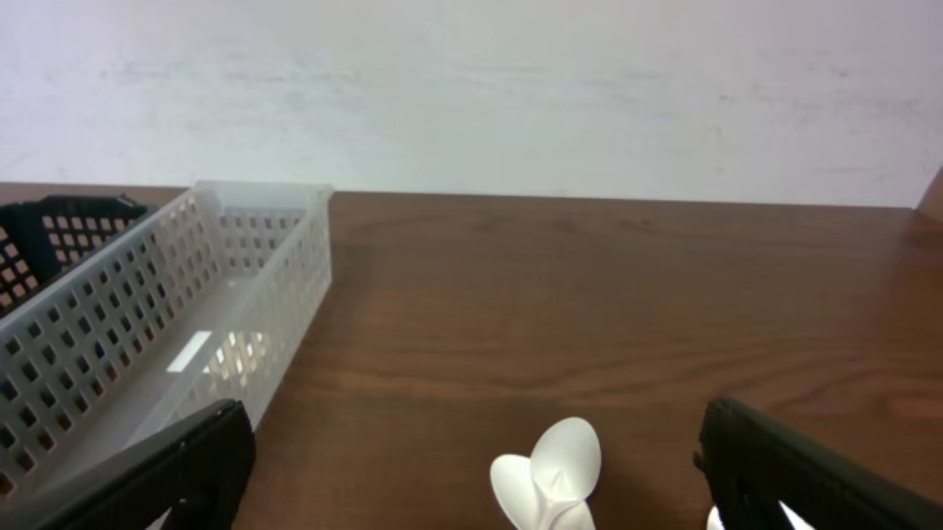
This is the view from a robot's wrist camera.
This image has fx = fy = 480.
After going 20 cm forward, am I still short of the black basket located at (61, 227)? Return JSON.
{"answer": true}
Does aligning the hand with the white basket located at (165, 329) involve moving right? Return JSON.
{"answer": false}
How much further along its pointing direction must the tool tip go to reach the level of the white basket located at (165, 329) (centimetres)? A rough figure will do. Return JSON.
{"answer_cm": 24}
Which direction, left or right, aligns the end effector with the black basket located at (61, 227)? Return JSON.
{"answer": "left"}
